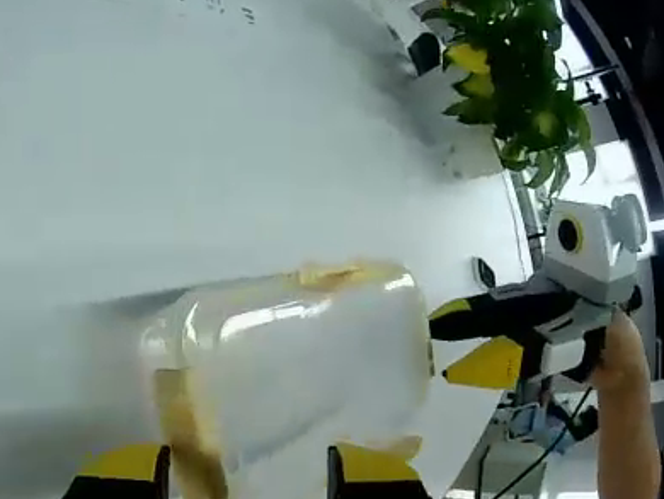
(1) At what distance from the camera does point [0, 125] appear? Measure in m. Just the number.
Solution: 0.118
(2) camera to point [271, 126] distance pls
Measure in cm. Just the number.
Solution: 28.2
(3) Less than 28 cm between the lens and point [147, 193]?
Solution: yes
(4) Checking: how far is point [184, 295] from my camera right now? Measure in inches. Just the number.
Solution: 7.0
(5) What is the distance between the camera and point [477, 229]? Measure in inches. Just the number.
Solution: 28.6
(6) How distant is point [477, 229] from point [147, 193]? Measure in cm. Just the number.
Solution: 68.5
